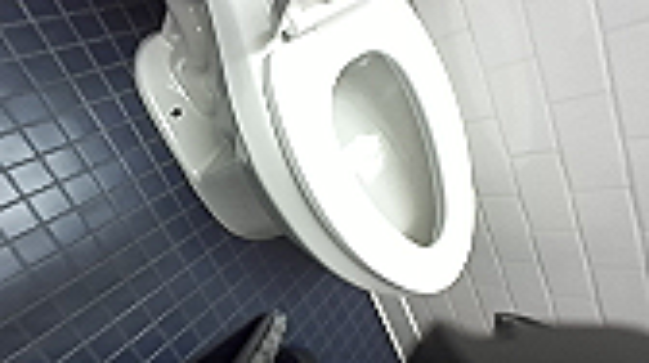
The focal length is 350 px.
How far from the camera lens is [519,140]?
0.616m
